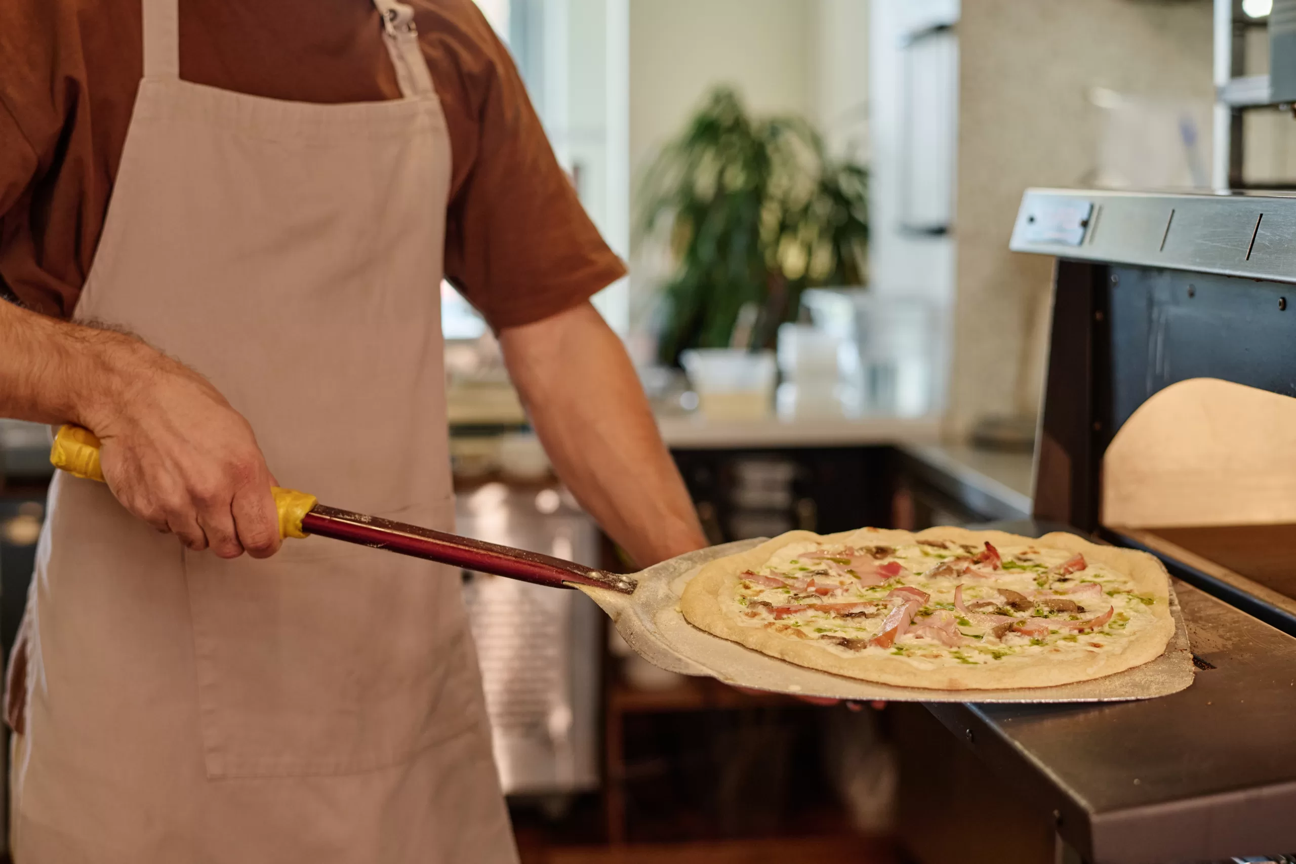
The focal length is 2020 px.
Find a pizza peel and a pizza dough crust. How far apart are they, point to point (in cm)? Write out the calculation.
Pizza peel: pixel (656, 605), depth ≈ 127.8 cm
Pizza dough crust: pixel (943, 675), depth ≈ 113.5 cm
Offset across the image ≈ 16.3 cm
Depth offset = 127.8 − 113.5 = 14.3 cm
Total distance = √(offset across the image² + depth offset²) = √(16.3² + 14.3²) = 21.7 cm
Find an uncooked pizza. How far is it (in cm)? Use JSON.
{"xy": [941, 606], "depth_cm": 130.0}
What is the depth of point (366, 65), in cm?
143.1
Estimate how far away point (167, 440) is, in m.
1.224
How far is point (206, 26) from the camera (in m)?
1.369
